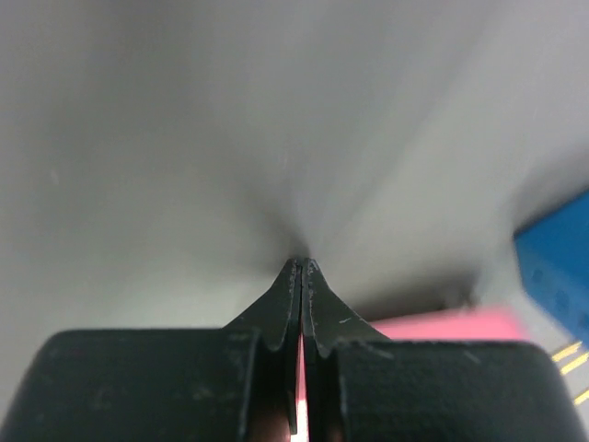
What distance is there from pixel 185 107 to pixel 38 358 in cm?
8.5

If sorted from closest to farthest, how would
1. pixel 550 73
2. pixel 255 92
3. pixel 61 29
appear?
pixel 61 29, pixel 255 92, pixel 550 73

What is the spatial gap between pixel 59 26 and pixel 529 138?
0.16 meters

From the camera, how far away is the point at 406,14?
0.11 metres

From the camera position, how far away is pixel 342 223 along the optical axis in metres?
0.14

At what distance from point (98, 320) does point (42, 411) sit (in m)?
0.12

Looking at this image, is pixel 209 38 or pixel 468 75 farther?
pixel 468 75

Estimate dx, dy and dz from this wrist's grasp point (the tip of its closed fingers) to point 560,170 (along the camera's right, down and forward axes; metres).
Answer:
(0.117, -0.042, 0.011)

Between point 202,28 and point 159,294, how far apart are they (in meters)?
0.10

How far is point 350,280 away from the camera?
0.535 feet

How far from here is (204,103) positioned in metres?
0.10

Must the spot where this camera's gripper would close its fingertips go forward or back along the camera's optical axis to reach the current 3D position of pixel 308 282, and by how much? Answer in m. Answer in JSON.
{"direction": "back", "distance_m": 0.034}

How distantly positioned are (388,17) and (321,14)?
0.02 metres

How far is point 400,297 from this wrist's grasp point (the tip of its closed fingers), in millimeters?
62

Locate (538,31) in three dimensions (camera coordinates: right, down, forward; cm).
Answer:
(8.1, -6.4, 12.0)

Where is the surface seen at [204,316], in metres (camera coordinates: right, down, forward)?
(-0.040, 0.040, 0.151)

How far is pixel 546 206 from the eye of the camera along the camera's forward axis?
0.17m

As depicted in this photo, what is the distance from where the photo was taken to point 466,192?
0.15 meters

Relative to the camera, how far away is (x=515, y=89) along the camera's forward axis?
13.0cm

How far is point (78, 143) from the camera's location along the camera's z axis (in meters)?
0.10

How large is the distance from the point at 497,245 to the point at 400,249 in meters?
0.06

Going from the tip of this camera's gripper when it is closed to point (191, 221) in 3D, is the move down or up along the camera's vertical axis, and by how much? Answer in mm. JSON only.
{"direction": "up", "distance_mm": 19}

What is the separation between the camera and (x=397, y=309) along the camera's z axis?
0.18 metres

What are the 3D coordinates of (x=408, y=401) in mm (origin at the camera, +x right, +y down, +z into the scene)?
(9, 15, 29)

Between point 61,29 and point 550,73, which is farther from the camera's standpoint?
point 550,73

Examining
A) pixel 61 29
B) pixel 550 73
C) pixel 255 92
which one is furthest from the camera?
pixel 550 73
